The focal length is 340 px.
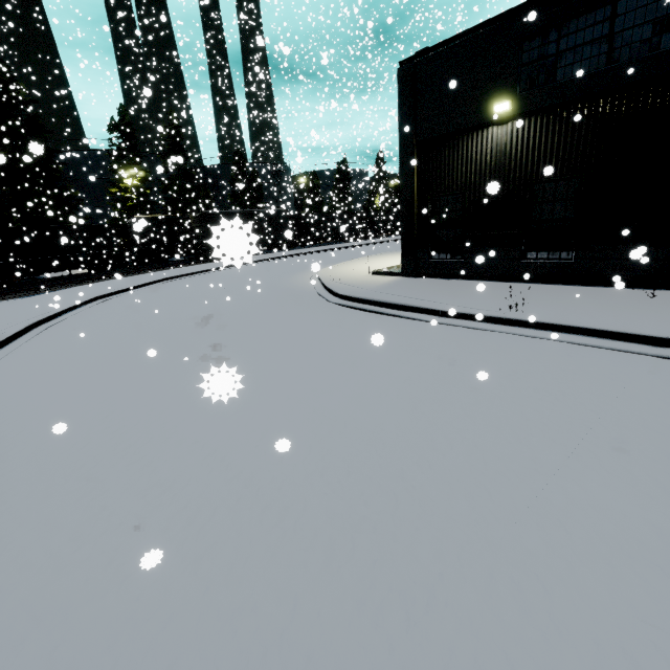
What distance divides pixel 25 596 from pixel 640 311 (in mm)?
10789

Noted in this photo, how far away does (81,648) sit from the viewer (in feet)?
7.55

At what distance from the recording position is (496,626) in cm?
223

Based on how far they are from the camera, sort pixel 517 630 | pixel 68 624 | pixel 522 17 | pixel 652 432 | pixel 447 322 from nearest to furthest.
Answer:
pixel 517 630 → pixel 68 624 → pixel 652 432 → pixel 447 322 → pixel 522 17

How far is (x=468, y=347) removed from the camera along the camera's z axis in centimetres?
699

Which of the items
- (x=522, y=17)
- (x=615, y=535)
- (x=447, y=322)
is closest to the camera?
(x=615, y=535)

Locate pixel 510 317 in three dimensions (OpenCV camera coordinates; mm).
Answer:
(4091, -403, 7816)

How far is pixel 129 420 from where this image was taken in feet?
17.2

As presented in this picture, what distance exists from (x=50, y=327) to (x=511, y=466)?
49.5ft

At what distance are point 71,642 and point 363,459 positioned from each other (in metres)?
2.78

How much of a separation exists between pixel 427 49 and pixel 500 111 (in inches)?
141

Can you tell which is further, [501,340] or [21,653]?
[501,340]

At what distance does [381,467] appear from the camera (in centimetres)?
376

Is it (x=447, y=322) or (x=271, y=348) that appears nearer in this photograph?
(x=271, y=348)

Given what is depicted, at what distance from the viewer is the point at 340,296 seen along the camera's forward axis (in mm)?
12242

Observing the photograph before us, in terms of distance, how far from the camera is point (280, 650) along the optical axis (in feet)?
7.18

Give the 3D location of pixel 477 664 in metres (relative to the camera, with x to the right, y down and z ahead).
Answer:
(0.88, 2.02, 2.05)

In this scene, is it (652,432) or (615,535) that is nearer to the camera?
(615,535)

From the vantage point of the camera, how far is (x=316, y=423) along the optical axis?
471cm

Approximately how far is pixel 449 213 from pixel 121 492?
42.8 ft

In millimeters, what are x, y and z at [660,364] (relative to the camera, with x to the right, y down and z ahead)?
(5394, 495, 5559)

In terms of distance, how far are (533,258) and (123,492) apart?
12555 millimetres

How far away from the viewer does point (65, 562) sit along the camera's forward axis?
2.94 m
